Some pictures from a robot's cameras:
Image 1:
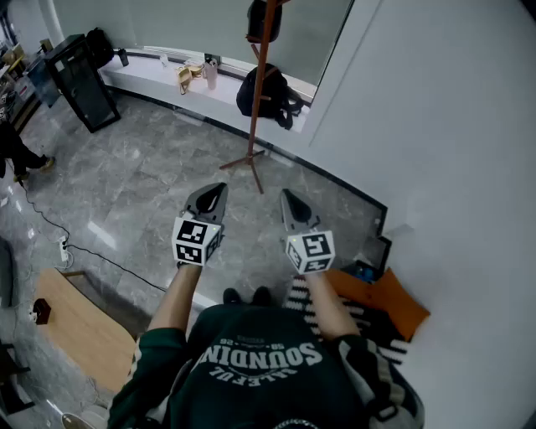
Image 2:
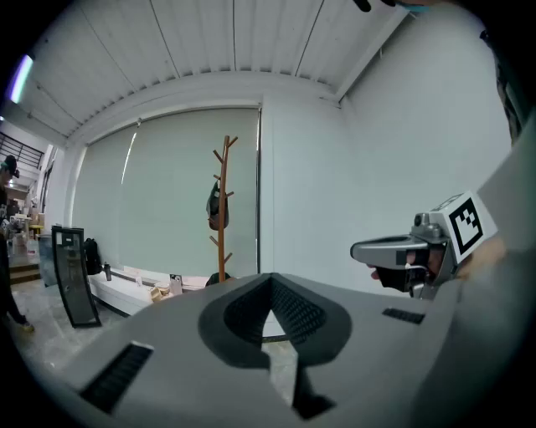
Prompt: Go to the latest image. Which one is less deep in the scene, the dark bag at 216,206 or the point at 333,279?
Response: Of the dark bag at 216,206 and the point at 333,279, nearest the camera position is the dark bag at 216,206.

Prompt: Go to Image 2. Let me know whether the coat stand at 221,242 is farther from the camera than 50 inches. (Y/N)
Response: N

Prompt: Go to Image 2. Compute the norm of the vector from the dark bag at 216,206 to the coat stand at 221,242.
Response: In the real scene, the dark bag at 216,206 and the coat stand at 221,242 are separated by 7.9 inches, point to point.

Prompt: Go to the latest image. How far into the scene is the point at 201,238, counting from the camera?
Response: The camera is separated from the point at 201,238 by 43.5 inches.

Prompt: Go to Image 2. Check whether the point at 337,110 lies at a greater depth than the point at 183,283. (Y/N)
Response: Y

